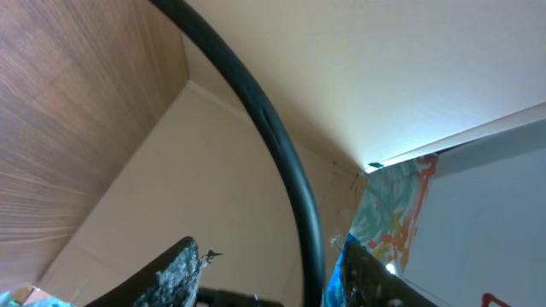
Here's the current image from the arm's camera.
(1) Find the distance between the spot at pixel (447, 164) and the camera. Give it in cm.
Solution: Approximately 274 cm
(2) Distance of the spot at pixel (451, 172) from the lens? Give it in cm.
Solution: Approximately 263 cm
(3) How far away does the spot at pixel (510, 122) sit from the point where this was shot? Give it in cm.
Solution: Approximately 53 cm
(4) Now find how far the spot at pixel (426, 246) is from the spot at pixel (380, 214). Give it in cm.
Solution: Approximately 47 cm
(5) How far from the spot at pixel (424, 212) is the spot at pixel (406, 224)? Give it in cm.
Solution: Approximately 24 cm
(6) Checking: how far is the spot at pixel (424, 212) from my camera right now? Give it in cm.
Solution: Approximately 270 cm
